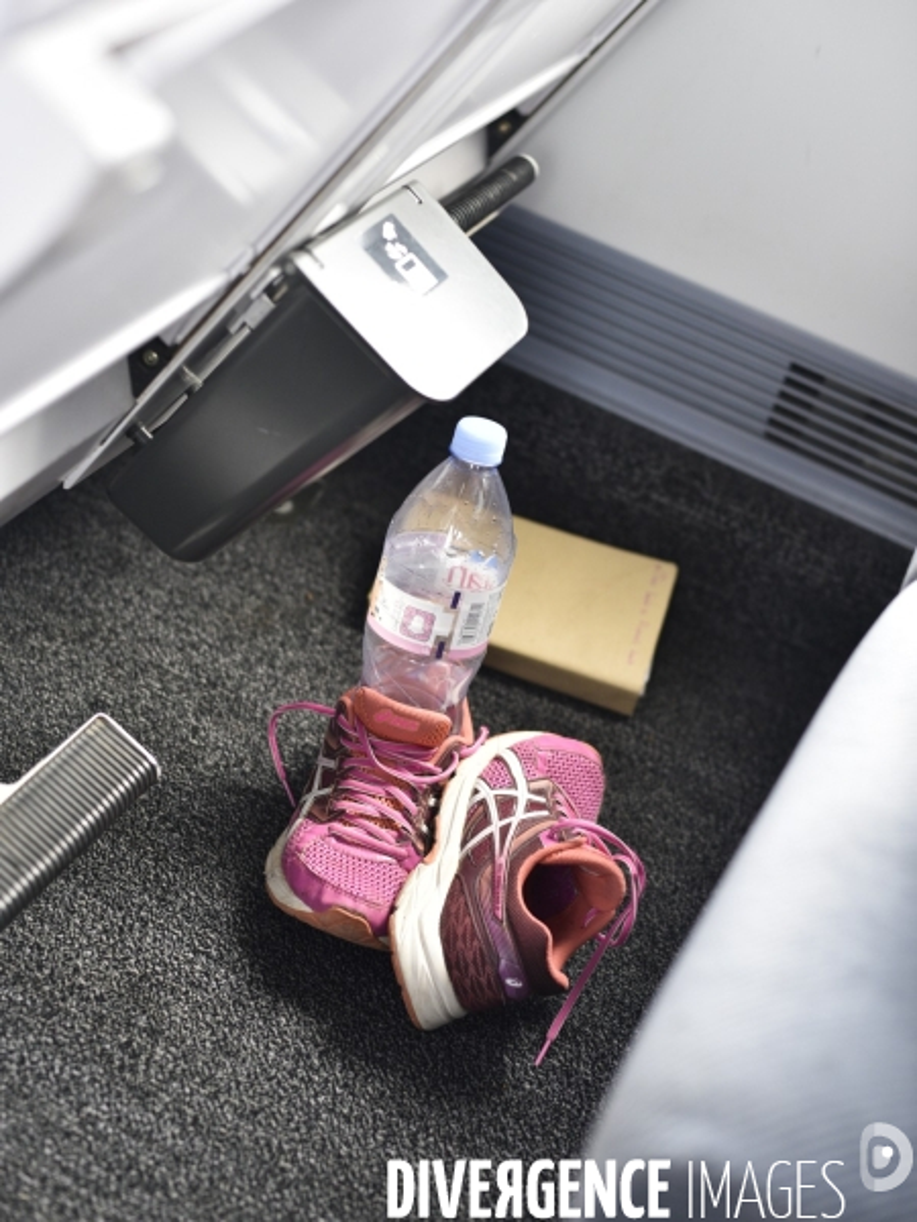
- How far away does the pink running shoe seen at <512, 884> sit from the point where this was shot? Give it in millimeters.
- 1116 millimeters
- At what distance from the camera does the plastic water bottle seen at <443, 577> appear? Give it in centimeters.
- 126.2 centimeters
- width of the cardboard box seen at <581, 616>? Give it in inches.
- 5.0 inches
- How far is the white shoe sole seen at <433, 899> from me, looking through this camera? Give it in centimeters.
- 114.9 centimeters
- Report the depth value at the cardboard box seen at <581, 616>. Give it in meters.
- 1.396 meters
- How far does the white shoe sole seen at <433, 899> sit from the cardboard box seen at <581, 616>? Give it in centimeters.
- 31.8 centimeters
